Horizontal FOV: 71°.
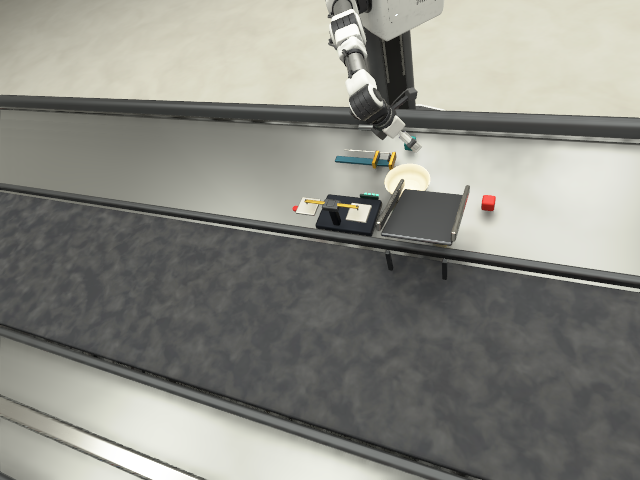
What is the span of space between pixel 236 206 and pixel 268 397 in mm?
686

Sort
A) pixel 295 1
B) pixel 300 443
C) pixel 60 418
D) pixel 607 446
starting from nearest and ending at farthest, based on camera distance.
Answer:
pixel 607 446
pixel 300 443
pixel 60 418
pixel 295 1

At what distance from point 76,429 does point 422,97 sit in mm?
2582

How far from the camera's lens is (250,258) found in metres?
1.319

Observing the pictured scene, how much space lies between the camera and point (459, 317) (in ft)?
3.512

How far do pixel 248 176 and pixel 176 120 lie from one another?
0.539m

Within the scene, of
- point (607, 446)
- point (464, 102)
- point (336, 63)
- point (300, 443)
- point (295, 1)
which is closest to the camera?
point (607, 446)

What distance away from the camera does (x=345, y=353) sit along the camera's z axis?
108.5 centimetres

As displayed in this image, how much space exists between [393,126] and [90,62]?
4.124 meters

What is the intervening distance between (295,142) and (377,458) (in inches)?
43.19

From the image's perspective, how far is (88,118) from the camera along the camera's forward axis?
2.064 metres

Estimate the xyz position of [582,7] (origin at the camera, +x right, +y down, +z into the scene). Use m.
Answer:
(1.776, -1.573, 3.036)

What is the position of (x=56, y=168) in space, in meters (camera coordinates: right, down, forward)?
(-1.113, -0.302, 1.895)

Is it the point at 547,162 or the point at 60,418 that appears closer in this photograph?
the point at 60,418

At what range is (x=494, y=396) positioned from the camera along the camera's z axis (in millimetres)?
954

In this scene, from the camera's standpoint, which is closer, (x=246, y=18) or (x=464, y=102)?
(x=464, y=102)

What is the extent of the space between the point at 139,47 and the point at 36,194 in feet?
9.890

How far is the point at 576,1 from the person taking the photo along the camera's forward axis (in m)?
3.088

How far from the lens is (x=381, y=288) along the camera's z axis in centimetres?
116.3

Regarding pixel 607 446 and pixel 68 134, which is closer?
pixel 607 446

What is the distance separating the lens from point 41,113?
219.1cm

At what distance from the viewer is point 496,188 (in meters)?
1.316

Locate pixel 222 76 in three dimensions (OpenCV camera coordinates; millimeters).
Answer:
(-779, -1306, 3585)
